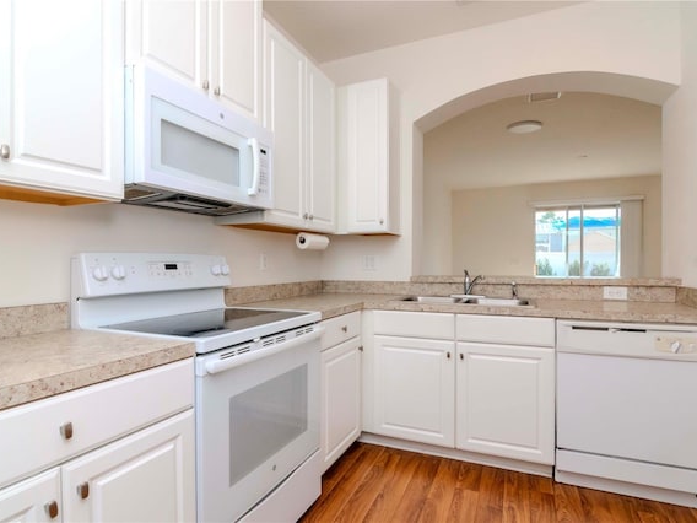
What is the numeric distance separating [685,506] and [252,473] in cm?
191

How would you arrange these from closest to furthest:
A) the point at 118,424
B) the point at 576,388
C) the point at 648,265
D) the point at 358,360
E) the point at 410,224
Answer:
the point at 118,424 < the point at 576,388 < the point at 358,360 < the point at 410,224 < the point at 648,265

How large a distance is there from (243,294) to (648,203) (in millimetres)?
6782

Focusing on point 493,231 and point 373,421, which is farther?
point 493,231

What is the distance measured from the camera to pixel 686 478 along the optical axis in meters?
1.74

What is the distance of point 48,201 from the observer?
1.29 metres

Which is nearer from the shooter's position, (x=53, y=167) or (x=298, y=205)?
(x=53, y=167)

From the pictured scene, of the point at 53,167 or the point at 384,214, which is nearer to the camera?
the point at 53,167

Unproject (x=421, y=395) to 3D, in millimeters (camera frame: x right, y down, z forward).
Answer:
(403, 743, 2203)

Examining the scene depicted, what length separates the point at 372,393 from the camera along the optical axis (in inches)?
91.1

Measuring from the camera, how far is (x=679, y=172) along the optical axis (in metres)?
2.16

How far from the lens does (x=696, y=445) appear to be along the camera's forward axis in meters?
1.74

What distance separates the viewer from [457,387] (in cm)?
212

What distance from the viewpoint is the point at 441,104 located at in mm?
2674

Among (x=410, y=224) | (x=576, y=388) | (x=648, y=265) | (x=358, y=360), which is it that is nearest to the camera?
(x=576, y=388)

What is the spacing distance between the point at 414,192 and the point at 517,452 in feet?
5.55

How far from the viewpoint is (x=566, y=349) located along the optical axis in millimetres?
1913

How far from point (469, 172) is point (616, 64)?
3.79 m

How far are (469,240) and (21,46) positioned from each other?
6928 millimetres

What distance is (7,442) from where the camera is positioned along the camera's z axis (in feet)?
2.43

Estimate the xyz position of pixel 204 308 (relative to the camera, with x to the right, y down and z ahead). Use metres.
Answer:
(-0.68, 0.22, 1.86)

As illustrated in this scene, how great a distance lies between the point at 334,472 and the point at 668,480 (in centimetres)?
152

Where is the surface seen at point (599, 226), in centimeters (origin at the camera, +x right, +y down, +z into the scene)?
(415, -58, 662)
